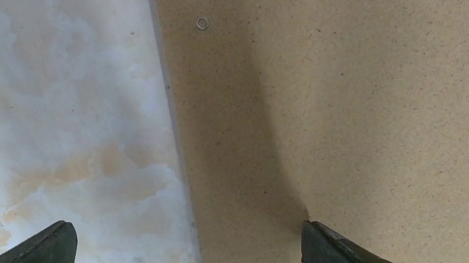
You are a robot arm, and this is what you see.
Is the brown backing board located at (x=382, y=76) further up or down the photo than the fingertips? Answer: up
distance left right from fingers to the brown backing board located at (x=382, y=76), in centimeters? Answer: right: 5.9
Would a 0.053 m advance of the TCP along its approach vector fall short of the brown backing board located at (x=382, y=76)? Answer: no
